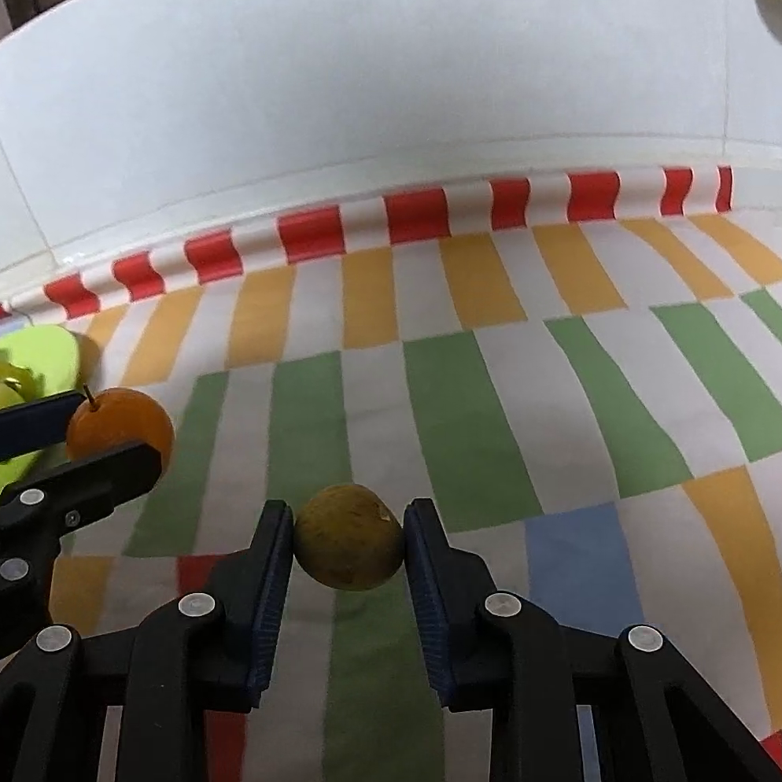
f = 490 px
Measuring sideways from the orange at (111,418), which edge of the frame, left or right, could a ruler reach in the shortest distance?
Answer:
left
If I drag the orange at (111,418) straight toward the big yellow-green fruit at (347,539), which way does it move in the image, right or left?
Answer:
right
